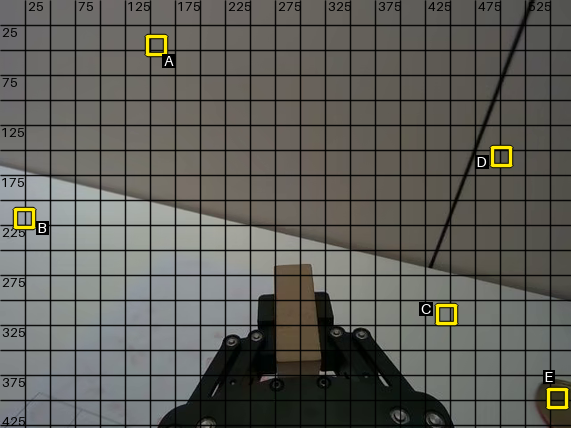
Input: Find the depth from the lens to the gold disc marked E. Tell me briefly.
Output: Close to 0.347 metres.
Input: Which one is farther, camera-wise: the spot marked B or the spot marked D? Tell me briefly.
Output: The spot marked B.
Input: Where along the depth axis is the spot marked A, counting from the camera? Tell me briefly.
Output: 0.464 metres from the camera.
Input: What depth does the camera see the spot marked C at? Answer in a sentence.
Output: I'd estimate 0.425 metres.
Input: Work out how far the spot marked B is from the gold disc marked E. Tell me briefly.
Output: About 0.684 metres, straight-line.
